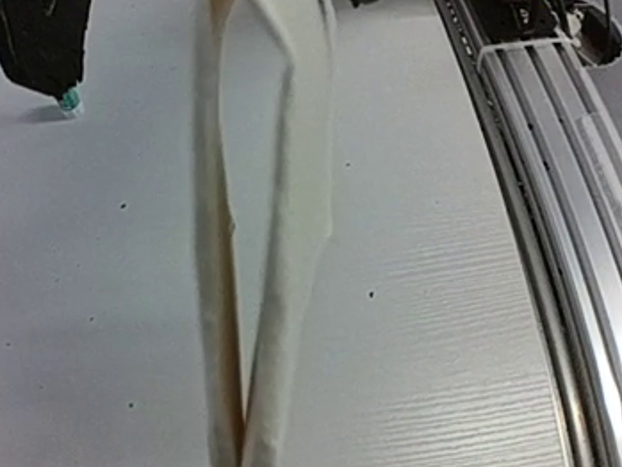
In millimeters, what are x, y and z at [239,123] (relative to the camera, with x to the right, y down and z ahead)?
(-58, -89, 489)

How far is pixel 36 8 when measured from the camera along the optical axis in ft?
0.309

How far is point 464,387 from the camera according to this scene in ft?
1.268

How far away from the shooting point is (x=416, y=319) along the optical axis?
0.410 metres

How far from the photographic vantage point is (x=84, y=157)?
484 millimetres

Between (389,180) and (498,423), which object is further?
(389,180)

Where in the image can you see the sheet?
(282, 138)

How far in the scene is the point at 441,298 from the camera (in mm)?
416

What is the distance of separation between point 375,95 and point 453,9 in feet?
0.464

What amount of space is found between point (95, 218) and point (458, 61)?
0.343 meters

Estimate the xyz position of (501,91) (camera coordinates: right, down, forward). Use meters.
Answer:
(0.163, -0.117, 0.488)

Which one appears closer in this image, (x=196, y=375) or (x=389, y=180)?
(x=196, y=375)

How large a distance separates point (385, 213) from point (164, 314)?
0.176 metres

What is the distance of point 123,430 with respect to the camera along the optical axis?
1.239 ft

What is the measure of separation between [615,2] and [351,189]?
35.7cm

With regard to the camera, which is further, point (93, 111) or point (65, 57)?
point (93, 111)

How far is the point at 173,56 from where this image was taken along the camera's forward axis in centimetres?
53.4

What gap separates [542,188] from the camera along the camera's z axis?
1.446ft
